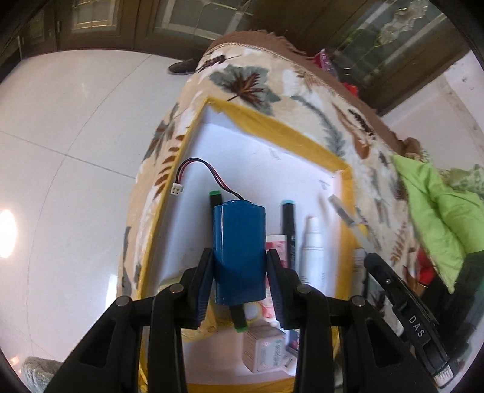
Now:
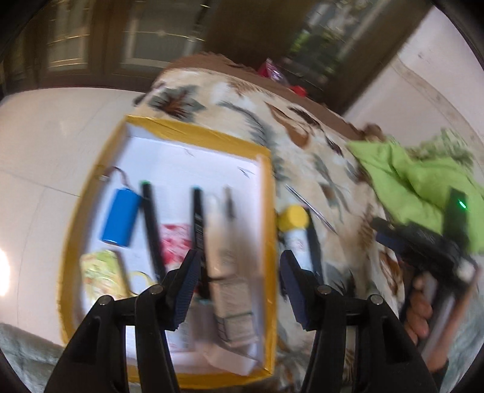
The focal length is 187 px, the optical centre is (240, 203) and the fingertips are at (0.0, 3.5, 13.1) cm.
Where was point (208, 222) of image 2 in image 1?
[305, 243]
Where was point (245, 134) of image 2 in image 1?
[322, 139]
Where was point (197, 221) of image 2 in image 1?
[289, 239]
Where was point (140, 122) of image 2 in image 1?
[224, 108]
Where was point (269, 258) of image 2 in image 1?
[345, 282]
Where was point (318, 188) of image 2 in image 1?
[373, 204]
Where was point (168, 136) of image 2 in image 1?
[254, 131]
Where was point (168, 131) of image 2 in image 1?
[255, 125]
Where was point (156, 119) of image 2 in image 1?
[242, 108]
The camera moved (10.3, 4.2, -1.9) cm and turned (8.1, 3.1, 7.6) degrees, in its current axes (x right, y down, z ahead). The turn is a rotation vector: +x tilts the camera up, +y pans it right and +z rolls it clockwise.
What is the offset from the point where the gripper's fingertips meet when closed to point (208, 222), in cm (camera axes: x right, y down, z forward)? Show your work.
Same point in image 1: (305, 243)
Lens distortion: small
Without the rotation = (305, 243) rotated by (-8.1, -3.1, -7.6) degrees = (303, 262)
Disparity in x = 303 - 208 = 95 px
Pixels from centre = 303 - 240 = 63 px
Depth = (focal length * move right - pixels from centre * move ahead) / disparity = (187 * 10.3 - 63 * (-1.9)) / 95 = (1926.1 - (-119.7)) / 95 = 2045.8 / 95 = 21.5 cm
Right of the camera = (x - centre x) * depth / focal length = (208 - 240) * 21.5 / 187 = -3.7 cm
Down from the camera = (y - centre y) * depth / focal length = (222 - 203) * 21.5 / 187 = 2.2 cm
From the fingertips = (right, down, depth) - fingertips = (-3.7, 2.2, 21.5) - (0.0, 3.5, 13.1) = (-3.7, -1.3, 8.4) cm
Between the fingers? no
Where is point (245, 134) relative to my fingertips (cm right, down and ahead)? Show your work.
Same point in image 1: (322, 139)
Lens distortion: too large to triangulate
Estimated depth: about 32.8 cm
Right of the camera: about 0.9 cm
Down from the camera: about -12.8 cm
From the fingertips = (right, down, depth) - fingertips = (0.9, -12.8, 32.8) - (0.0, 3.5, 13.1) = (0.9, -16.3, 19.7) cm
Between the fingers? no
